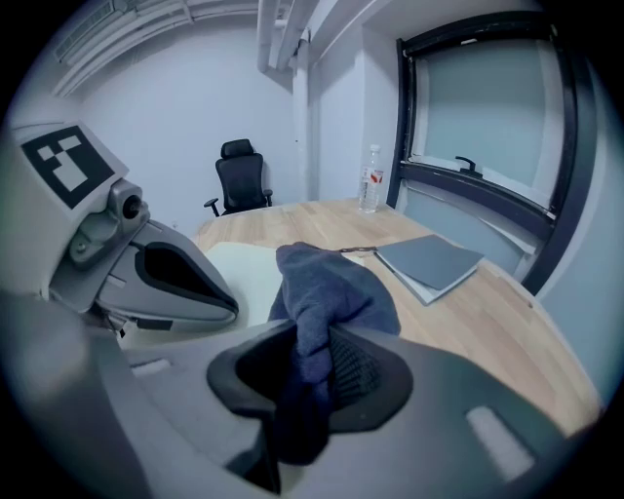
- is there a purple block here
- no
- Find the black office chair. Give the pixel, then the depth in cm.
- (240,179), 141.6 centimeters
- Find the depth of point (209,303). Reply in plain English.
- About 9.8 centimeters from the camera.
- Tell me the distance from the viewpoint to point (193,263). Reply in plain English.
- Maybe 11.0 centimeters.
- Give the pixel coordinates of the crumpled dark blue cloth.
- (327,291)
